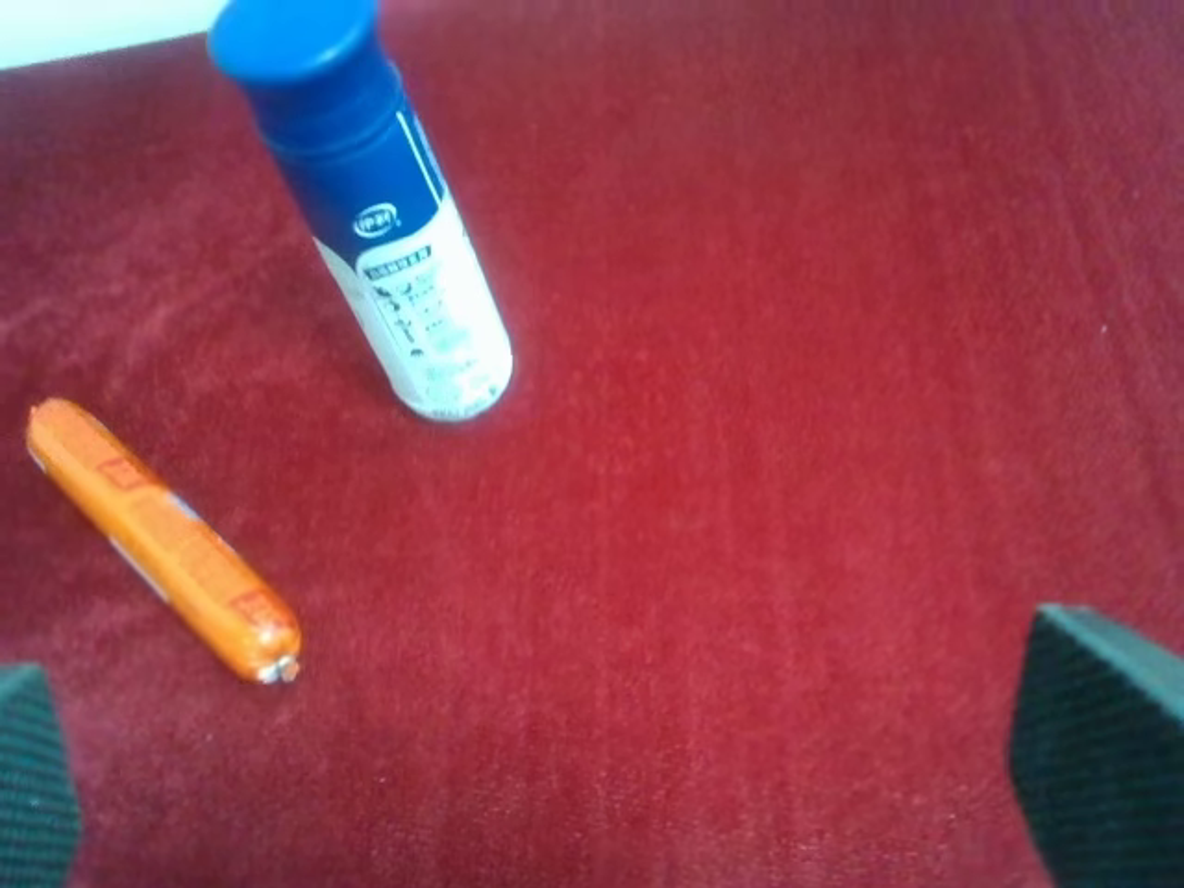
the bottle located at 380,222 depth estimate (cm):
37
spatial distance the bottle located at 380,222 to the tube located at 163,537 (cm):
15
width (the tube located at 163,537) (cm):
3
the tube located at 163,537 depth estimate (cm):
43
